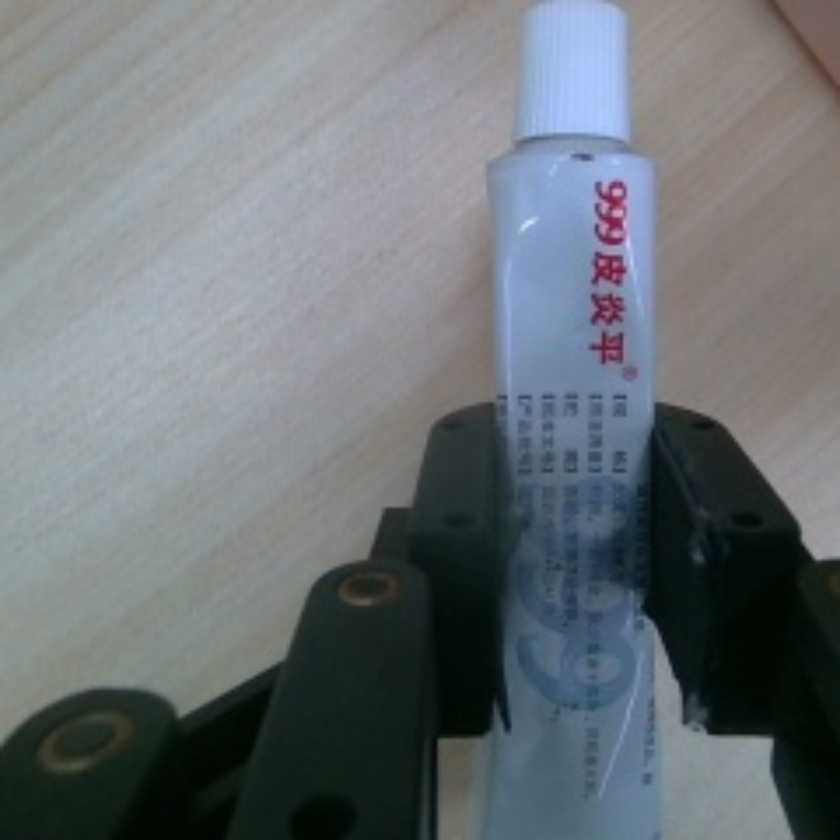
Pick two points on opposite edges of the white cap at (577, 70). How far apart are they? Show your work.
True size ≈ 1.3 cm
Edges: (521, 68), (626, 72)
Size in the image = √((626 - 521)² + (72 - 68)²) = 105 px
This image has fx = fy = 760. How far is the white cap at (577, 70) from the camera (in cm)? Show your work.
Depth = focal length · true size / size in the image = 760 · 1.3 / 105 = 9.4 cm
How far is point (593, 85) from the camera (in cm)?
9.5
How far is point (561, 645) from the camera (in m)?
0.10
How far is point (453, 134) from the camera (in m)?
0.13
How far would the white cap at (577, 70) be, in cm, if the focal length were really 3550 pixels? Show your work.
Depth = focal length · true size / size in the image = 3550 · 1.3 / 105 = 44.0 cm
